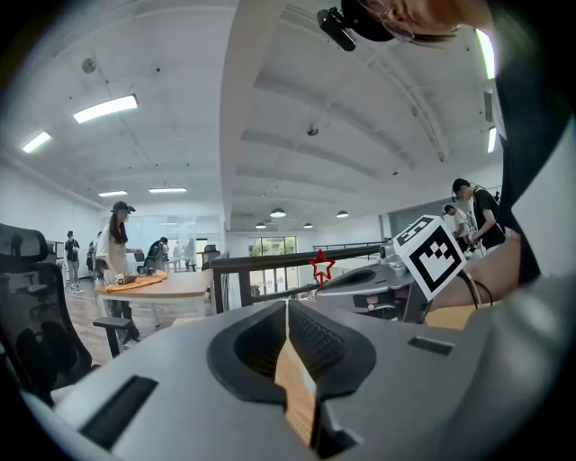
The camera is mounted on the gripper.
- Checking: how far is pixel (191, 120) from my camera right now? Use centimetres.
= 216.8
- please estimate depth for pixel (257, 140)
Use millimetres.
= 3203
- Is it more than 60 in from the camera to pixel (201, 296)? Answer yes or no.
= No.
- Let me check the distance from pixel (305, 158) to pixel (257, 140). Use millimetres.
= 1671
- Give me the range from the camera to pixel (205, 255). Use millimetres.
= 3206
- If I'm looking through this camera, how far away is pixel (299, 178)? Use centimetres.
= 525.9
